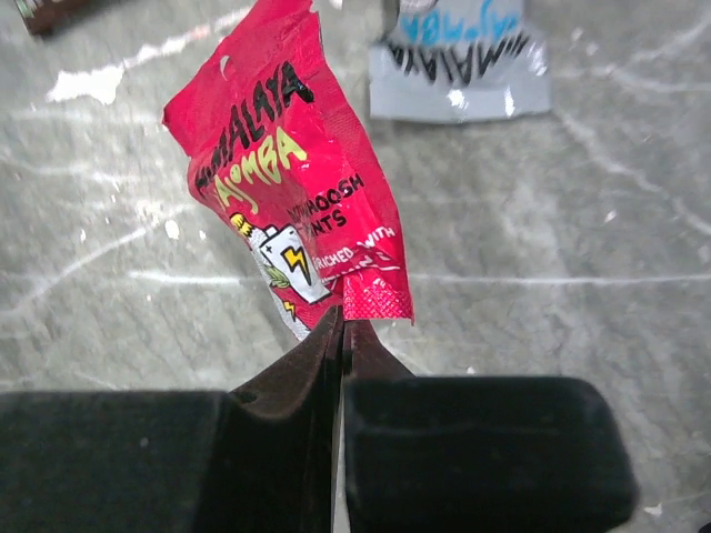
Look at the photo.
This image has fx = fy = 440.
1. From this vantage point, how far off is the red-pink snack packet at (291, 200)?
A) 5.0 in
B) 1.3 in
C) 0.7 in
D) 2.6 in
A)
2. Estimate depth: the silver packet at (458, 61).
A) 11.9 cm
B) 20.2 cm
B)
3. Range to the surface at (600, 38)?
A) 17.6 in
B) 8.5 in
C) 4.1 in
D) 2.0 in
B)
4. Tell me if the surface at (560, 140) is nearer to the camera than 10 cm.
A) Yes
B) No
B)
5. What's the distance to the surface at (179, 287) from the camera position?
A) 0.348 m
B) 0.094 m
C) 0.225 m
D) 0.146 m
C)
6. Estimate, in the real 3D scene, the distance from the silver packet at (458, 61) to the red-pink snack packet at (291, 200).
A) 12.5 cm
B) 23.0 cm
A)
